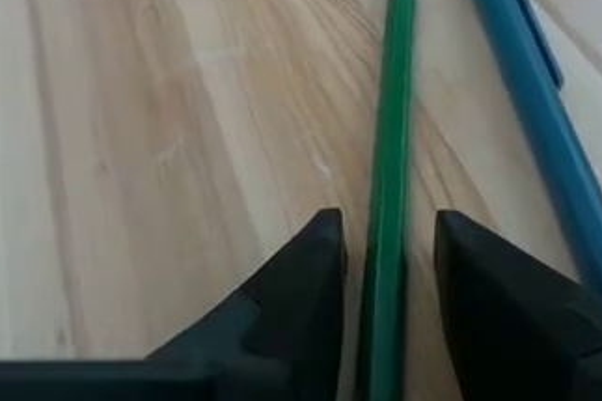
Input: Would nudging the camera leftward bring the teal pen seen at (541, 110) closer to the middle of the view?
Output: no
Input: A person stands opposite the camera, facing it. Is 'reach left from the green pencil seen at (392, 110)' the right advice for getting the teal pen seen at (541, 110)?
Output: yes
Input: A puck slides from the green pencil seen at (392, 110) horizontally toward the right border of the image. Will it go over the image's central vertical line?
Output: no
